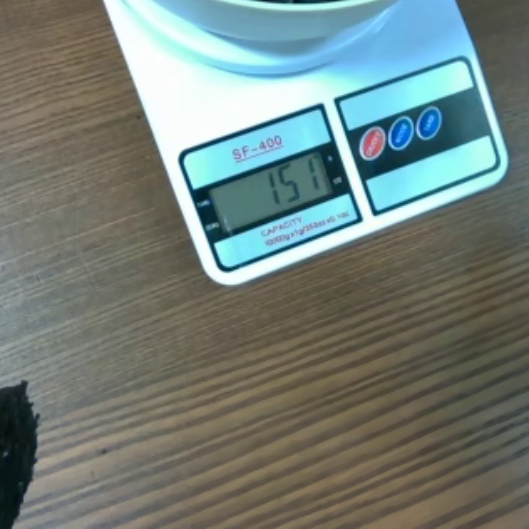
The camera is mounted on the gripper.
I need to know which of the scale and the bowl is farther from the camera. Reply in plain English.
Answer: The scale, it's more distant.
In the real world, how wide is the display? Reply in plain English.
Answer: About 20 mm.
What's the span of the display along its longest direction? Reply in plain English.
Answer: I make the display about 51 mm.
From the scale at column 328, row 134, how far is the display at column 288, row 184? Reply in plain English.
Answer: 29 mm
